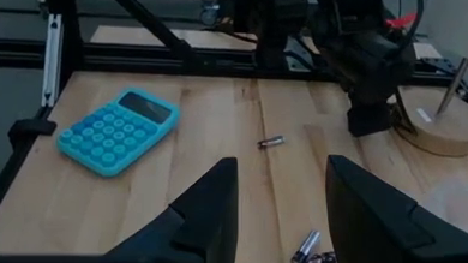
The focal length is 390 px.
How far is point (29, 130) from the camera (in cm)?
55.7
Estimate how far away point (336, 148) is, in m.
0.594
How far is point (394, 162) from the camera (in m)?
0.577
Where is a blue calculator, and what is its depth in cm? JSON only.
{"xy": [106, 142], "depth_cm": 52.6}
